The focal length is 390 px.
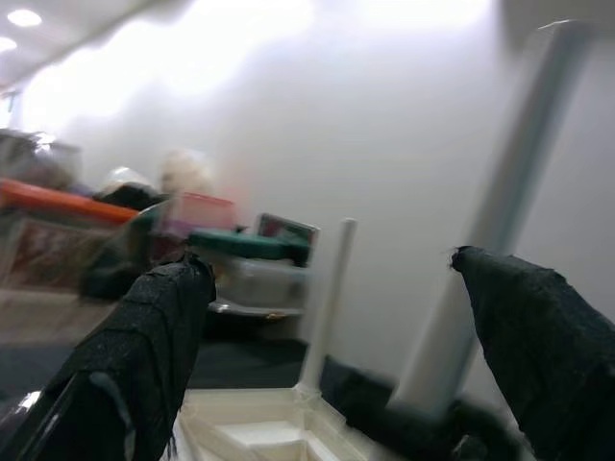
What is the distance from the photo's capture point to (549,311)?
2.78 inches

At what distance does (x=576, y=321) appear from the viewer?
0.067m

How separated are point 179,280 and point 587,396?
76 millimetres

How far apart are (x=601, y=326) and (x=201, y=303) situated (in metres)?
0.080

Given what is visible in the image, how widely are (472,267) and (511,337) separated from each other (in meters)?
0.023

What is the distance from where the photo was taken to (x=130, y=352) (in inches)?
2.43

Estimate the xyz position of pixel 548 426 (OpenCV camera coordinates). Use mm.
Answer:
(42, 35, 68)

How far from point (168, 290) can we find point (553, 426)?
0.244 feet

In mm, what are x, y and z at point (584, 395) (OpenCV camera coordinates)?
(44, 27, 61)

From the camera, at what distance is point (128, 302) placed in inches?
2.88

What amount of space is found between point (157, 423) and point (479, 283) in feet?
0.246

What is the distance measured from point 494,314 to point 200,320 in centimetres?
6.7

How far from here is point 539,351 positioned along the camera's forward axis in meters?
0.071

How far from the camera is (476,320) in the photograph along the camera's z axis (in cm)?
9.5

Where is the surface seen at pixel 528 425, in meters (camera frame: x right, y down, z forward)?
(0.041, 0.038, 0.073)

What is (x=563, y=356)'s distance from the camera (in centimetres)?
6.6

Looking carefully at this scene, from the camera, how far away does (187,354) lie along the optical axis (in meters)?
0.081

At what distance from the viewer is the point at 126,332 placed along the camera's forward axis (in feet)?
0.215
